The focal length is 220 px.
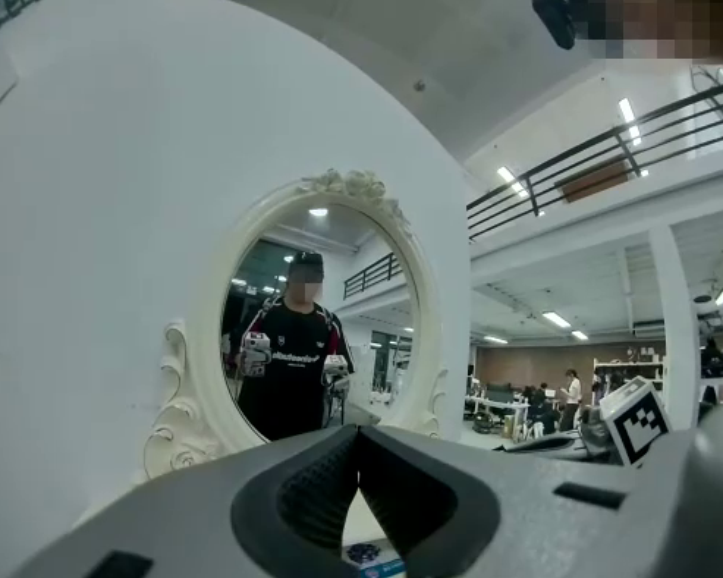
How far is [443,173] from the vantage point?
2.697ft

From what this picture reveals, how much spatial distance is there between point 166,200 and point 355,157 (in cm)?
45.9

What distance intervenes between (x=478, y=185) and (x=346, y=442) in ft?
19.237

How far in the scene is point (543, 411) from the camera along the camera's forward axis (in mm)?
3806

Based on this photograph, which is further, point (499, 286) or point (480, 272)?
point (499, 286)

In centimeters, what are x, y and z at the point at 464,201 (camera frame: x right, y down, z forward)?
(42.3, -37.0, 86.6)

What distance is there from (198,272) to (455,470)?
0.432 m

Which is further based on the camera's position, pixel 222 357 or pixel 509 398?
pixel 509 398

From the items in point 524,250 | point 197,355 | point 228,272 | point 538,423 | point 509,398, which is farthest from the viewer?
point 509,398

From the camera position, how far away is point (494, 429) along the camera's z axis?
3988 millimetres

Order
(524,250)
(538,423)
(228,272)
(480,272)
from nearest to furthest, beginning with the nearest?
1. (228,272)
2. (524,250)
3. (480,272)
4. (538,423)

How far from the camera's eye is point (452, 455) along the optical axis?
66 millimetres

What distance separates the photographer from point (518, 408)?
3899mm

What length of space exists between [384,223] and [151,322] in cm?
53.6

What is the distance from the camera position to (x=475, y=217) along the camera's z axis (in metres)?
3.234

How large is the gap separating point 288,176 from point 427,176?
1.661 feet

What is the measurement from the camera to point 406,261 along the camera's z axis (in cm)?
58.2

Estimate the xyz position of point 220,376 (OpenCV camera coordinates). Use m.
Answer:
(-0.239, 0.143, 0.315)

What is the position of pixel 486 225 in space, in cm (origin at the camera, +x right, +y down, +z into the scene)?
(185.3, -98.9, 308.3)

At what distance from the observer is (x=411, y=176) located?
0.679 metres

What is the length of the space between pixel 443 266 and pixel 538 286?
3.544m

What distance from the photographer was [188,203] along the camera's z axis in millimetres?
351
